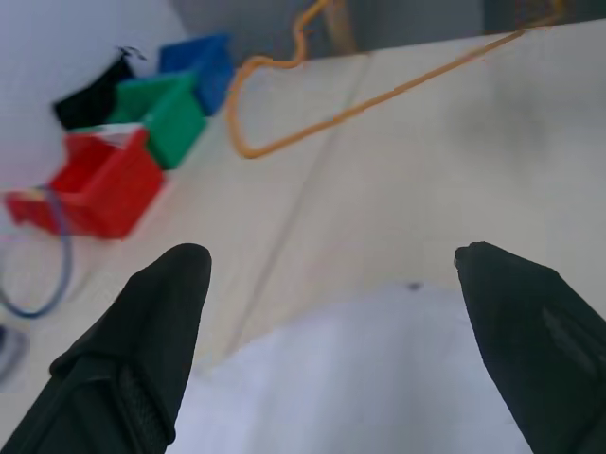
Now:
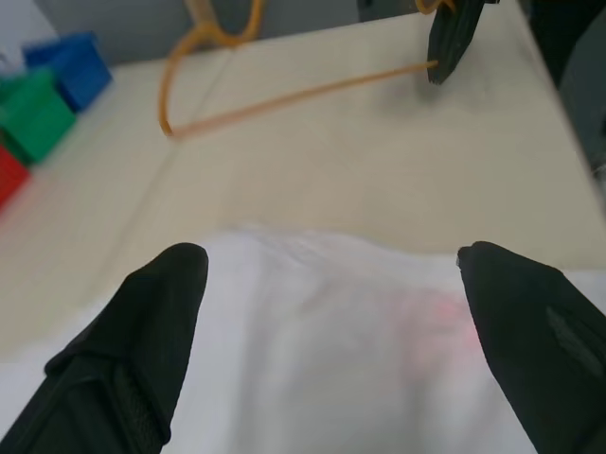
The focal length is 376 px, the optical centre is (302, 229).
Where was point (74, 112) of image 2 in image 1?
[206, 115]
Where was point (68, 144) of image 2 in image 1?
[200, 148]
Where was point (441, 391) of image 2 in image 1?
out of view
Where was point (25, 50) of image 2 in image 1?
[160, 50]
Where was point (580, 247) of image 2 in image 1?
out of view
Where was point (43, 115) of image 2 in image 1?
[180, 119]
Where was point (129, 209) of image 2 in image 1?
[273, 232]
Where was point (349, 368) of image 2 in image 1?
out of view
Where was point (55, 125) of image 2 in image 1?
[189, 129]
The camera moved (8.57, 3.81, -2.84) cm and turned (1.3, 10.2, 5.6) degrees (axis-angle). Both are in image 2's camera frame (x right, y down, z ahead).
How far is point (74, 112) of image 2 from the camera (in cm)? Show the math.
Same point in image 1: (206, 115)
Lens distortion: small
Without the rotation = (206, 115) rotated by (-1.3, -10.2, -5.6) degrees = (120, 131)
Parallax in x = 120 - 74 = 46 px
Pixels from centre = 120 - 302 = -182 px
Depth = (focal length * move right - pixels from centre * move ahead) / parallax = (376 * 8.57 - (-182) * (-2.84)) / 46 = (3222.32 - 516.88) / 46 = 2705.44 / 46 = 58.8 cm
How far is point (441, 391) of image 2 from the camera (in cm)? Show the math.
Same point in image 1: out of view, so can't triangulate
Depth: about 17.1 cm
